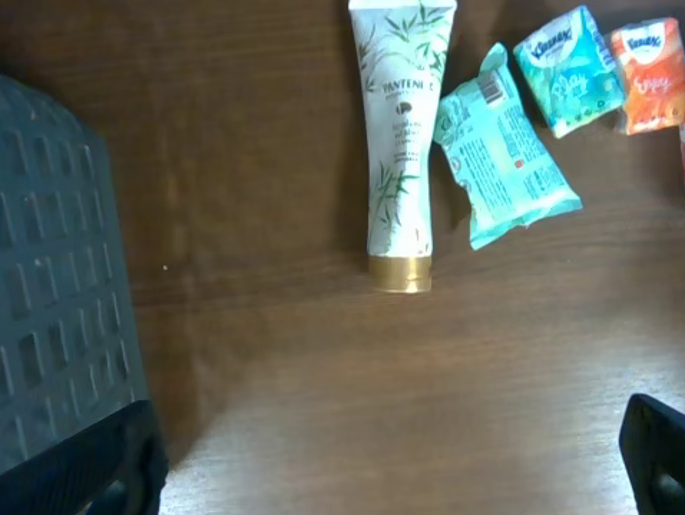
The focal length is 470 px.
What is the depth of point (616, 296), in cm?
38.8
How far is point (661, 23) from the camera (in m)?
0.330
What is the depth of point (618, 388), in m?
0.402
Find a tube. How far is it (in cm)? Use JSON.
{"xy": [401, 27], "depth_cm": 32.2}
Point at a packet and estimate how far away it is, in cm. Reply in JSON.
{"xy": [506, 172], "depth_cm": 33.0}
